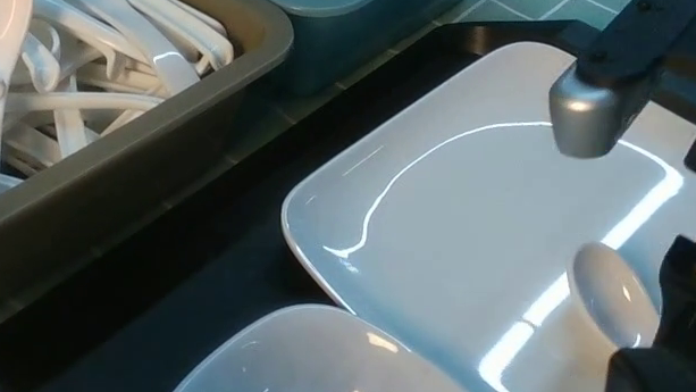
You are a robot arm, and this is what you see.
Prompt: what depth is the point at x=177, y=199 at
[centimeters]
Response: 54.1 cm

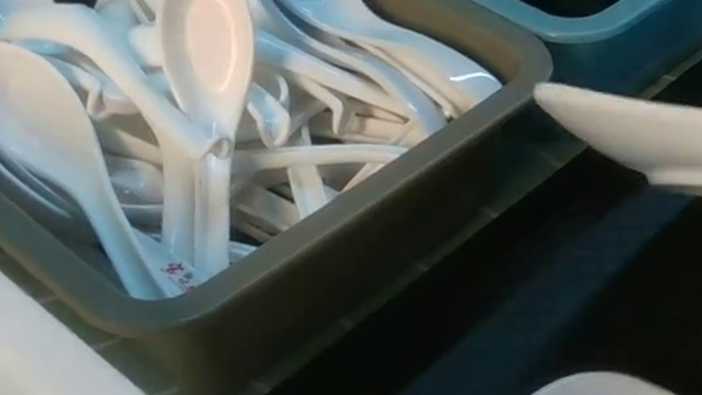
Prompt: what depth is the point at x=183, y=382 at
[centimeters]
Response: 47.5 cm

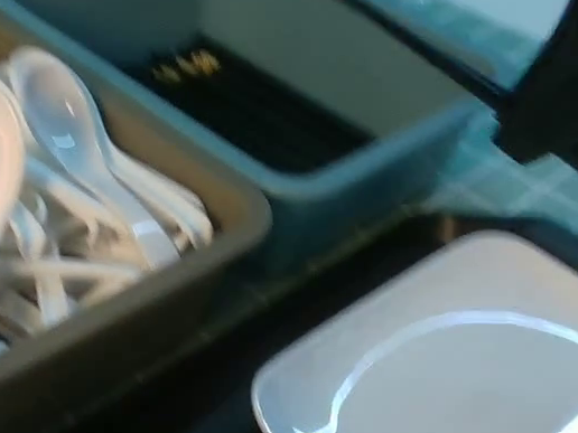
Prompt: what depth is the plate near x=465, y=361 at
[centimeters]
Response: 56.8 cm

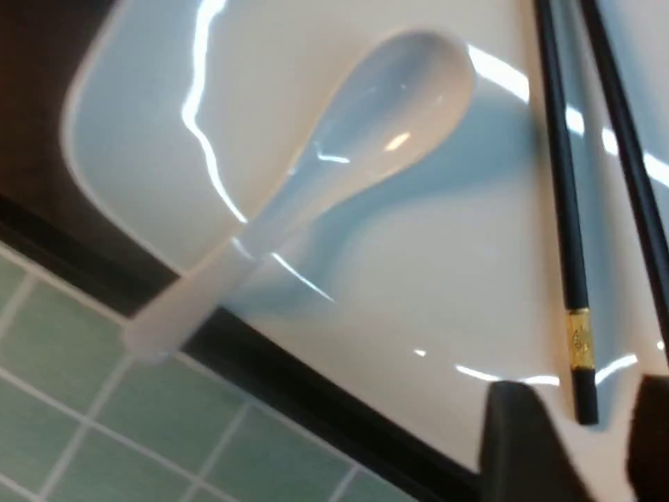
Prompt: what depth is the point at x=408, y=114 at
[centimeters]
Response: 20.9 cm

